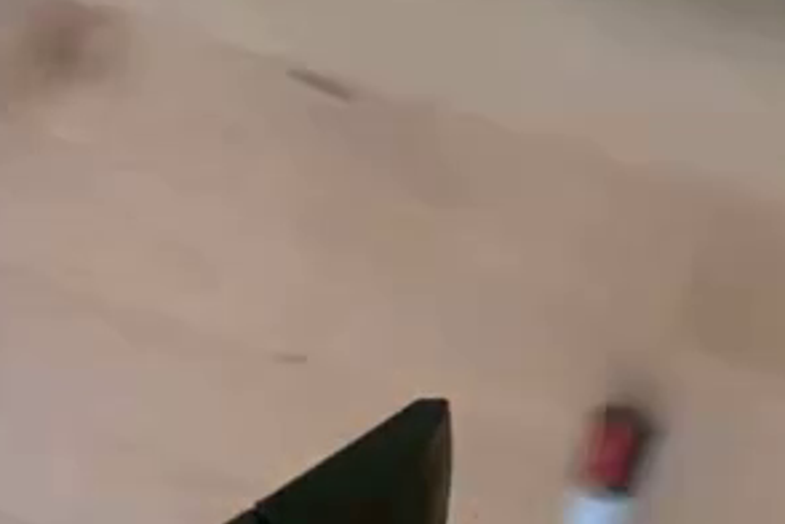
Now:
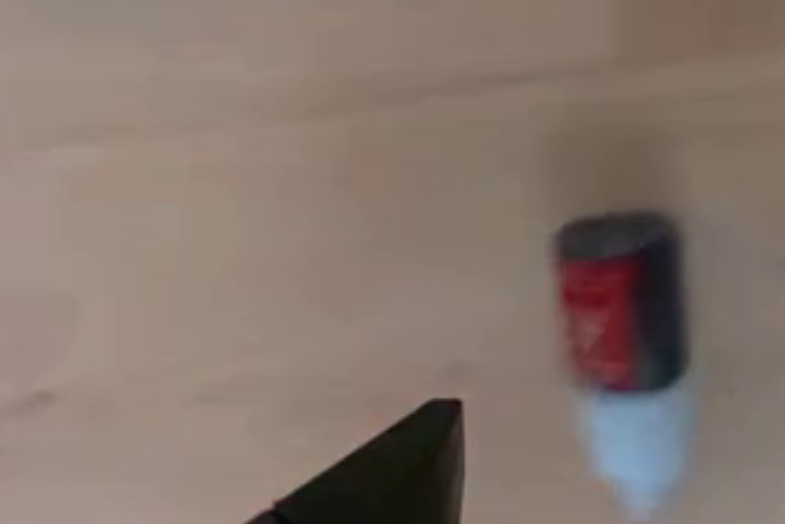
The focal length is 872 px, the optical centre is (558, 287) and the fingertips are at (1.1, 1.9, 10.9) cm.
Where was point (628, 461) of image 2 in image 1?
out of view
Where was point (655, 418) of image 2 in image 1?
[611, 511]
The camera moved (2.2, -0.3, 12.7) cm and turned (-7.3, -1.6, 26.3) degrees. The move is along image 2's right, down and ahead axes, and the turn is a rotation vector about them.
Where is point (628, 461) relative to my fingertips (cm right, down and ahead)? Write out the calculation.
In image 1: out of view, so can't triangulate
Estimated depth ≈ 14.2 cm
Right of the camera = (x − centre x) × depth / focal length = (628 − 558) × 14.2 / 872 = 1.1 cm
Down from the camera = (y − centre y) × depth / focal length = (461 − 287) × 14.2 / 872 = 2.8 cm
Offset = (right, down, depth) − fingertips = (1.1, 2.8, 14.2) − (1.1, 1.9, 10.9) = (0.0, 0.9, 3.3) cm
Between the fingers? no
